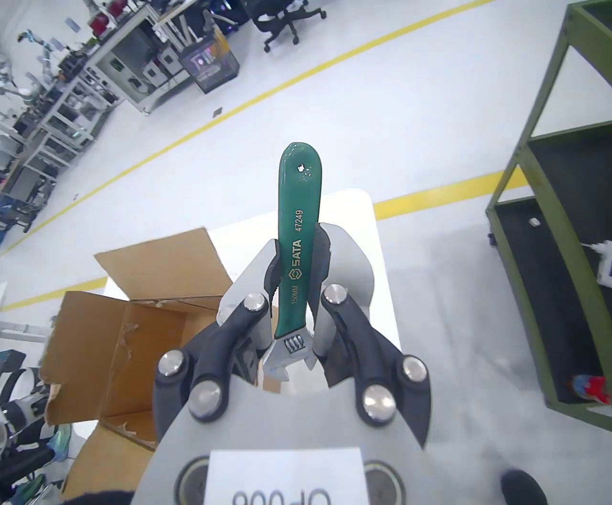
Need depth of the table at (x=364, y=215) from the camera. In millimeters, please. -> 495 millimeters or so.
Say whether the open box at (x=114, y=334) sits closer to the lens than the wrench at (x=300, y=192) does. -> no
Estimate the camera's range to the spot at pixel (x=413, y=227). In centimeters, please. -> The camera is 106.0 centimeters from the spot at pixel (x=413, y=227).
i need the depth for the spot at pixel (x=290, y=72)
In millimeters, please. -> Roughly 2040 millimeters.
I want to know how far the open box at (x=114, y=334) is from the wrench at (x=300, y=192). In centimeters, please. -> Roughly 54.0 centimeters in a straight line.
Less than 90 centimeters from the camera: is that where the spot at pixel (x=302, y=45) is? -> no
